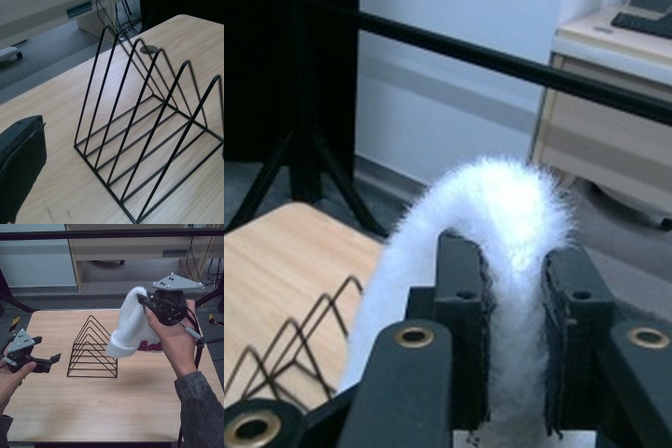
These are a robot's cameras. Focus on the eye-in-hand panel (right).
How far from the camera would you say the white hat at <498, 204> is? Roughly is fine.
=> Approx. 11 centimeters
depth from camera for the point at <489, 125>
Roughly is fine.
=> Approx. 154 centimeters
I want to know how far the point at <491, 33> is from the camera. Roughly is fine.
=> Approx. 138 centimeters
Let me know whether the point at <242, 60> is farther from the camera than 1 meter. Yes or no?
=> Yes
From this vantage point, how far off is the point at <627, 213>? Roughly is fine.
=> Approx. 190 centimeters
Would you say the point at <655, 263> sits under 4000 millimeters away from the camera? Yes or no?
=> Yes
